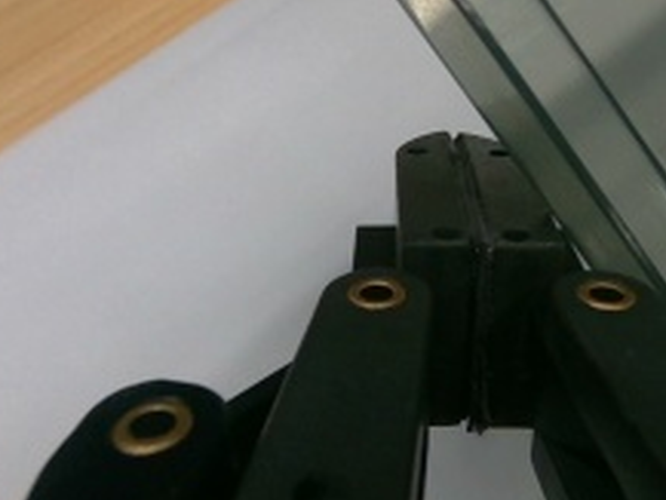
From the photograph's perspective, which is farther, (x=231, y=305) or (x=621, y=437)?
(x=231, y=305)

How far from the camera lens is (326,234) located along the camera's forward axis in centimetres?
13.7

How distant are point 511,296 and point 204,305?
0.231ft

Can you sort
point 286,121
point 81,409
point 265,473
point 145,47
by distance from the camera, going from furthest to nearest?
1. point 145,47
2. point 286,121
3. point 81,409
4. point 265,473

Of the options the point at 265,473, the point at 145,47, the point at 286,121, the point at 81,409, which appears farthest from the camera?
the point at 145,47

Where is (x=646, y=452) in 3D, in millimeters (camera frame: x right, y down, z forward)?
(26, 17, 54)

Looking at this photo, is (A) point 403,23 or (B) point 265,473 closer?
(B) point 265,473

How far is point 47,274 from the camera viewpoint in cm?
14.7

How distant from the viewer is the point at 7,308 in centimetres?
14.5

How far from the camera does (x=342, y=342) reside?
0.072 m

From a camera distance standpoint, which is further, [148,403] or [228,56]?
[228,56]

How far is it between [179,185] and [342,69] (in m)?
0.046

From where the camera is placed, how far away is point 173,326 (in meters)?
0.135

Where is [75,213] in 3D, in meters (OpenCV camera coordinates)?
(-0.056, -0.008, 0.152)

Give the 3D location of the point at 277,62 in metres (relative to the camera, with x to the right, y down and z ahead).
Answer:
(-0.013, -0.045, 0.160)

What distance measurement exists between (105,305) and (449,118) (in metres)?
0.081

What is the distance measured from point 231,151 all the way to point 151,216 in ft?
0.072

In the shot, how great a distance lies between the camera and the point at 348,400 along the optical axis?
6.3 cm

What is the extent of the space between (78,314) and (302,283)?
4.6 centimetres

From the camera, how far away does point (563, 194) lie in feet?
0.302

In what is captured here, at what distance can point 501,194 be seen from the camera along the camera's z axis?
0.316ft

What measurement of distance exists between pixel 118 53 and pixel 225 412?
0.162 meters

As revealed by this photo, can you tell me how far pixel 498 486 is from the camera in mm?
109
